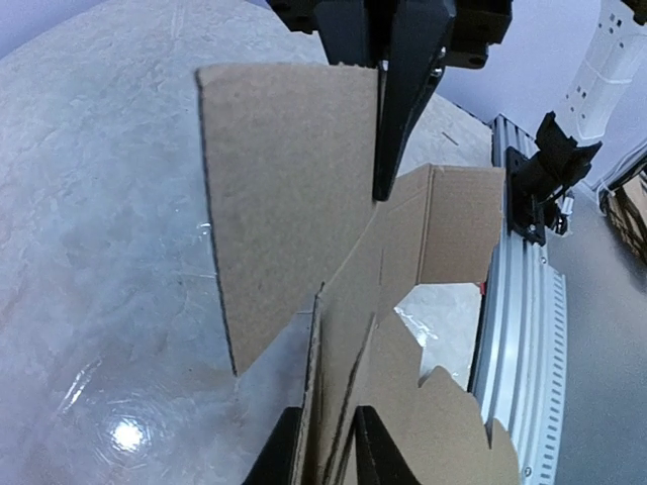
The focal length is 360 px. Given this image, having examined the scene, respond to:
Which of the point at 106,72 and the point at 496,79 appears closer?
the point at 106,72

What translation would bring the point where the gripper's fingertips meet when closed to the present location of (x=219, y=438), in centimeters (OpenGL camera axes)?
(-7.3, -8.3, -12.0)

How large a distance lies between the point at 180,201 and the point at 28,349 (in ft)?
0.594

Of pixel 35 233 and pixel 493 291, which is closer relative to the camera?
pixel 35 233

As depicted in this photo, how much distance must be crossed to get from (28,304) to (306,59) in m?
0.474

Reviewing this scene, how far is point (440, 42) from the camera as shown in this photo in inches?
4.10

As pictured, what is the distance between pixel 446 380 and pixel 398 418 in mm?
65

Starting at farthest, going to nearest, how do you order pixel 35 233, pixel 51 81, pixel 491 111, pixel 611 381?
pixel 491 111 → pixel 611 381 → pixel 51 81 → pixel 35 233

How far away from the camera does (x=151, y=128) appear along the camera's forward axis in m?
0.328

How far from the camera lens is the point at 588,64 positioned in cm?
29.7

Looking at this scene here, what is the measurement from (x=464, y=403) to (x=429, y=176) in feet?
0.651

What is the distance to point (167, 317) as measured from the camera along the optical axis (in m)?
0.245

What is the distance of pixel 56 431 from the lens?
172 mm

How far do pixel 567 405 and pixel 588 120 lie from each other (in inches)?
13.28

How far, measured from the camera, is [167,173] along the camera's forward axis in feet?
1.011

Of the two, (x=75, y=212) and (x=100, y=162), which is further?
(x=100, y=162)

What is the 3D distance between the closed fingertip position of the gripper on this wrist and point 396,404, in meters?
0.177

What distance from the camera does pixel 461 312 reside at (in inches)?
13.32

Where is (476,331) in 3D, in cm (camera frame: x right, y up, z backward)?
(15.5, -9.0, -33.5)

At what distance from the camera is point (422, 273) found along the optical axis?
25.0cm

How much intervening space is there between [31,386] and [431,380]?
0.314 meters

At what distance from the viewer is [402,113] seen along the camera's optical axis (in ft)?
0.385

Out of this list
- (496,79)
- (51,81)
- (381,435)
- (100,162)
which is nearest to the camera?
(381,435)

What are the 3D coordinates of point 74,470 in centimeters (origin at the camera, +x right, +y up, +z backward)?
(-16.8, -15.3, -16.4)

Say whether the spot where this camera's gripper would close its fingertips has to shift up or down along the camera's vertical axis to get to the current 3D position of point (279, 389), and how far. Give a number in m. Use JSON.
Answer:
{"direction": "down", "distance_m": 0.057}

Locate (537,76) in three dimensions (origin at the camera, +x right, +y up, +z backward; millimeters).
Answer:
(398, 312, -536)

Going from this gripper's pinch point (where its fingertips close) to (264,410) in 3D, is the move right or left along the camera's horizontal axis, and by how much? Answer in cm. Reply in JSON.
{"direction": "left", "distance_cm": 4.4}
